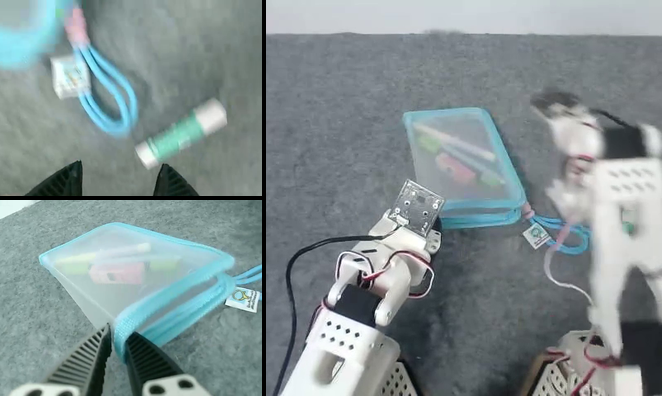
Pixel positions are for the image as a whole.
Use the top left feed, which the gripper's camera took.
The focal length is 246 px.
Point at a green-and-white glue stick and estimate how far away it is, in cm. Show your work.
Position in the image: (181, 133)
Edges: (140, 158), (224, 108)
Span in pixels = √((224 − 140)² + (158 − 108)²) = 98 px
True span ≈ 8.9 cm
Distance = focal length × true span ÷ span in pixels = 246 × 8.9 ÷ 98 = 22.3 cm
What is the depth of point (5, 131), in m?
0.232
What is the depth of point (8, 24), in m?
0.200
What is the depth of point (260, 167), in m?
0.249
